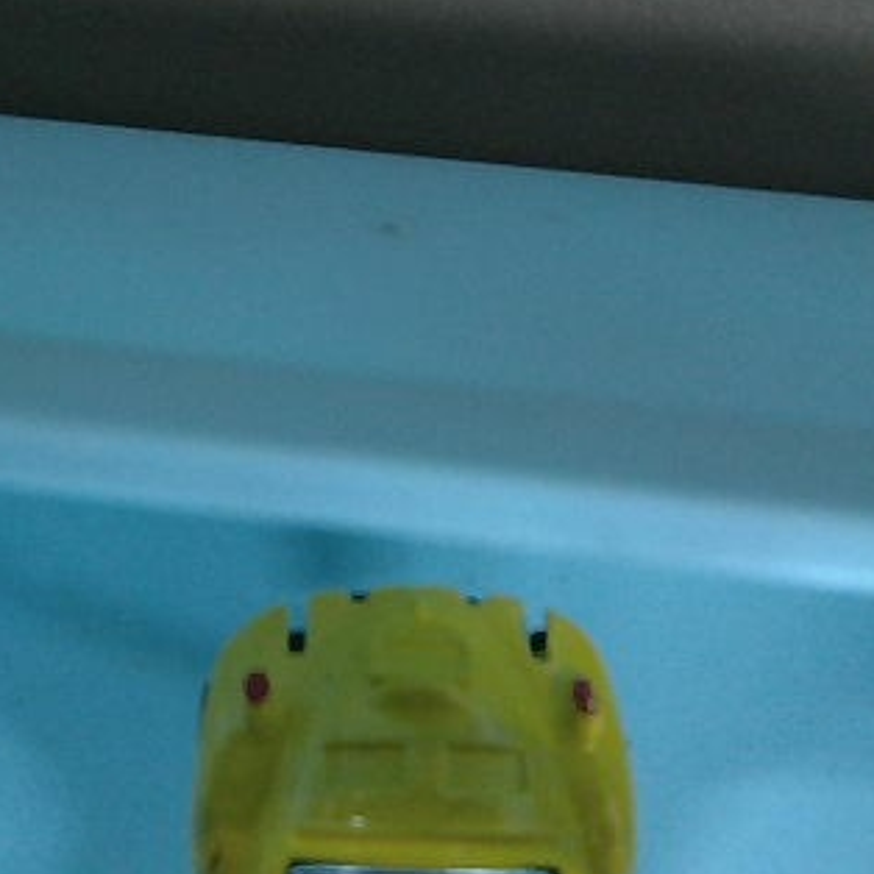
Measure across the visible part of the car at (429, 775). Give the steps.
True span: about 4.5 cm
Opposite edges: (199, 775), (630, 775)
Span in the image = 630 - 199 = 431 px
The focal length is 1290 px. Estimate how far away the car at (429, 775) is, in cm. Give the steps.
Depth = focal length * true span / span in the image = 1290 * 4.5 / 431 = 13.5 cm
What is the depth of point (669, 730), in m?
0.187
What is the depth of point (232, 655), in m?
0.147
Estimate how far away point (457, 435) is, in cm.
7.2
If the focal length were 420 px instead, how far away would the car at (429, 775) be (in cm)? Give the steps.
Depth = focal length * true span / span in the image = 420 * 4.5 / 431 = 4.4 cm
